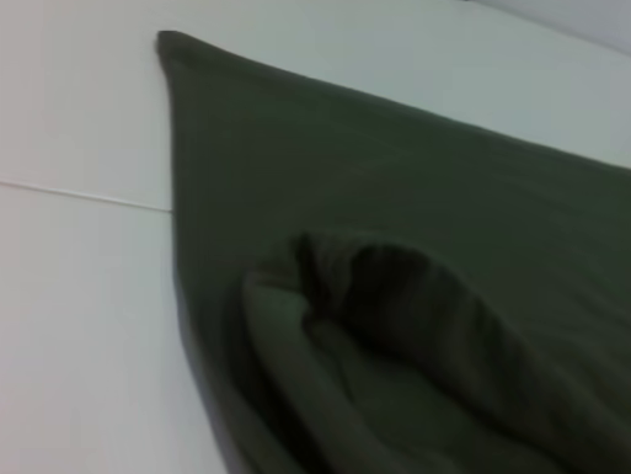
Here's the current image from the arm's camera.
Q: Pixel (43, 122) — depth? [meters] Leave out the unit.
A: 0.342
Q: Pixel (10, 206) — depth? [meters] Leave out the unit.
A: 0.285
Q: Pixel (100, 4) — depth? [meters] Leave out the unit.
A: 0.482
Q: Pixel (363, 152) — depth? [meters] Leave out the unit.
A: 0.438
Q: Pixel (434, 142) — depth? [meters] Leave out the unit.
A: 0.494
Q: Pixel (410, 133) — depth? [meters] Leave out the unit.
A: 0.490
